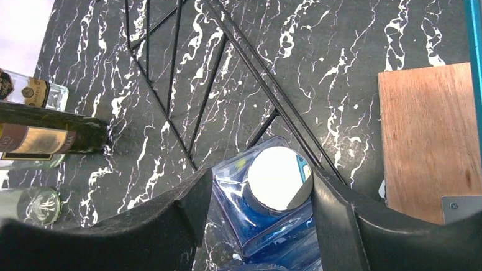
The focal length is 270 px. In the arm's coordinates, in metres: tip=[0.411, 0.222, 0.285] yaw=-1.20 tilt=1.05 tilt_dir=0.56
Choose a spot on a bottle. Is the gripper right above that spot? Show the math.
Bottle: at (39, 130)
Where the gripper would land: (260, 172)
Error right in the picture: about -0.389 m
Error up in the picture: about 0.070 m
Picture right, in the arm's axes = (cos(yaw), sin(yaw)) = (cos(-1.20), sin(-1.20)) = (0.362, -0.932)
Picture up, in the arm's axes = (-sin(yaw), cos(yaw)) = (0.932, 0.362)
Move = error right * picture right + error up * picture up = -0.389 * (0.362, -0.932) + 0.070 * (0.932, 0.362) = (-0.076, 0.388) m
New position = tip + move = (0.411, 0.222) + (-0.076, 0.388) = (0.335, 0.610) m
Length of the move = sqrt((-0.076)^2 + 0.388^2) = 0.395 m
Lined up (within 0.02 m)? 0.395 >= 0.02, so no
